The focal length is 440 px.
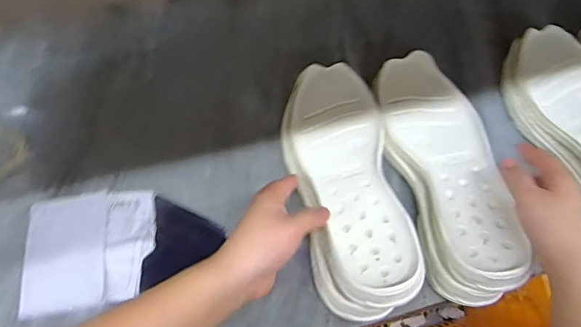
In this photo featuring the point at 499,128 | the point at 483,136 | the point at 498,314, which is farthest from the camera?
the point at 498,314

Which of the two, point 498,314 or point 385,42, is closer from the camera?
point 385,42

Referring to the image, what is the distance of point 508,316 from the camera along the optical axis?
1.147m

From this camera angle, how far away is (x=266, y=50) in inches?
24.89

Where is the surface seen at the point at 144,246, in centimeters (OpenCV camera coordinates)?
(-15.7, 9.0, 47.6)

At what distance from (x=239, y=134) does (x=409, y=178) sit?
21.6 cm

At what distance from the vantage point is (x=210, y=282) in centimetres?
33.9

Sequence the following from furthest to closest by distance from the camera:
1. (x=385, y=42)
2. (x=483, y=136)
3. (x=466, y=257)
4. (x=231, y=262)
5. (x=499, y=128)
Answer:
1. (x=385, y=42)
2. (x=499, y=128)
3. (x=483, y=136)
4. (x=466, y=257)
5. (x=231, y=262)

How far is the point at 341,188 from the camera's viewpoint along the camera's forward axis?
48.7cm

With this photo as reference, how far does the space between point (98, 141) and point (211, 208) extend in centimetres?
17.3

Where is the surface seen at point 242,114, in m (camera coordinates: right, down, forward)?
(-0.063, -0.064, 0.578)

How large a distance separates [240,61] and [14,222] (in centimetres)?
34.0

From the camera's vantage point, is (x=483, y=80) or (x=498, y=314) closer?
(x=483, y=80)

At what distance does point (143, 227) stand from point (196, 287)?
18.1cm

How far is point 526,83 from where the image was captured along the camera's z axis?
0.596 meters

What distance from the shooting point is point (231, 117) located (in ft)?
1.881

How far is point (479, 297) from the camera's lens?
0.438 metres

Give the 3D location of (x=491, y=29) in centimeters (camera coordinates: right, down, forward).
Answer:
(31.4, -21.0, 68.8)

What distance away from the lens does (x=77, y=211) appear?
50.3 centimetres

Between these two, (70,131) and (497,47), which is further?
(497,47)

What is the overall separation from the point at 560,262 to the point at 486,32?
435 mm

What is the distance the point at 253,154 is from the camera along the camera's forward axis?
54.4 centimetres

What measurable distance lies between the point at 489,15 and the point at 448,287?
471 millimetres
